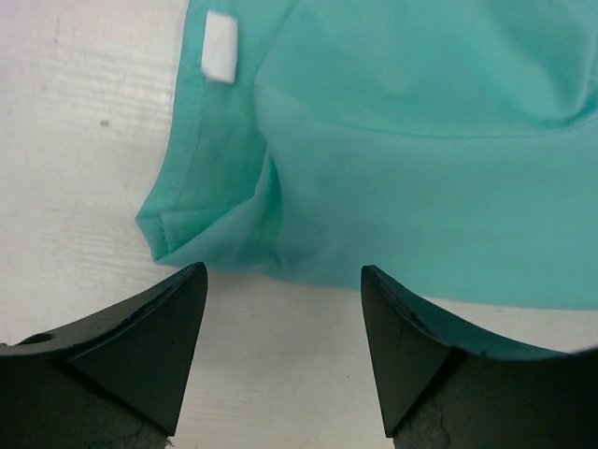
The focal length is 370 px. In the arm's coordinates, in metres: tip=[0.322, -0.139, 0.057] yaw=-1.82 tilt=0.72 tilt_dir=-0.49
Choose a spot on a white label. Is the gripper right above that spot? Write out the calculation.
White label: at (219, 55)
Where the gripper would land: (276, 256)
Gap right in the image ≈ -0.024 m
Gap up in the image ≈ 0.090 m
Image right, in the arm's axes = (cos(yaw), sin(yaw)) = (cos(-1.82), sin(-1.82)) = (-0.247, -0.969)
Image up, in the arm's axes = (-sin(yaw), cos(yaw)) = (0.969, -0.247)
Move = gap right × image right + gap up × image up = -0.024 × (-0.247, -0.969) + 0.090 × (0.969, -0.247) = (0.093, 0.001) m
Target = tip + move = (0.322, -0.139) + (0.093, 0.001) = (0.415, -0.138) m
Length of the move = √(0.093² + 0.001²) = 0.093 m
Lined up (within 0.02 m)? 0.093 ≥ 0.02, so no
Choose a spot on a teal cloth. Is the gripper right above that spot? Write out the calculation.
Teal cloth: at (412, 137)
Where the gripper would land: (276, 256)
Gap right in the image ≈ 0.061 m
Gap up in the image ≈ 0.055 m
Image right, in the arm's axes = (cos(yaw), sin(yaw)) = (cos(-1.82), sin(-1.82)) = (-0.247, -0.969)
Image up, in the arm's axes = (-sin(yaw), cos(yaw)) = (0.969, -0.247)
Move = gap right × image right + gap up × image up = 0.061 × (-0.247, -0.969) + 0.055 × (0.969, -0.247) = (0.038, -0.073) m
Target = tip + move = (0.322, -0.139) + (0.038, -0.073) = (0.360, -0.212) m
Length of the move = √(0.038² + (-0.073)²) = 0.082 m
Lined up (within 0.02 m)? 0.082 ≥ 0.02, so no
